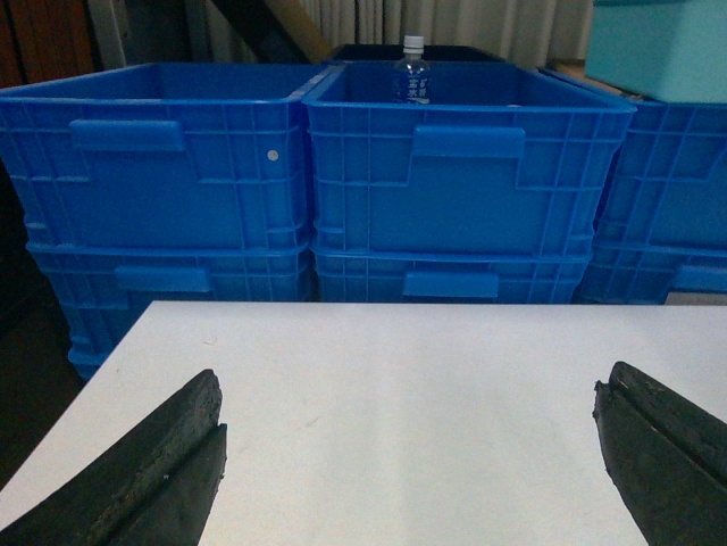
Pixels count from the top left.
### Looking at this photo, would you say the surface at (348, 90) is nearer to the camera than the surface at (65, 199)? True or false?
false

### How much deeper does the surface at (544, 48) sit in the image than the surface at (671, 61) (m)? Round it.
about 1.31 metres

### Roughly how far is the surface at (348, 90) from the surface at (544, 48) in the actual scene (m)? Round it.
about 1.31 metres

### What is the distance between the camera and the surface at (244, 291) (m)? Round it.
about 0.53 metres

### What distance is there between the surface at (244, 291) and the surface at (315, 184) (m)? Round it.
about 0.15 metres

